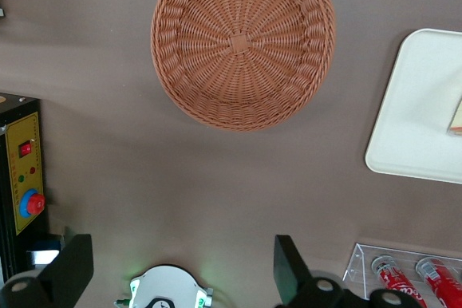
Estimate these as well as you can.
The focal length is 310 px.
Question: To point the jaws dead-on at the basket seen at <242, 36>, how much should they move horizontally and vertically in the gripper frame, in millimeters? Reply in plain English.
Answer: To center the basket seen at <242, 36> on the tool axis, the gripper moves 73 millimetres to the right and 168 millimetres up.

Question: What is the distance between the camera and the basket seen at <242, 36>, in millimeters? Reply in plain English.
Answer: From the viewpoint of this photo, the basket seen at <242, 36> is 532 millimetres away.

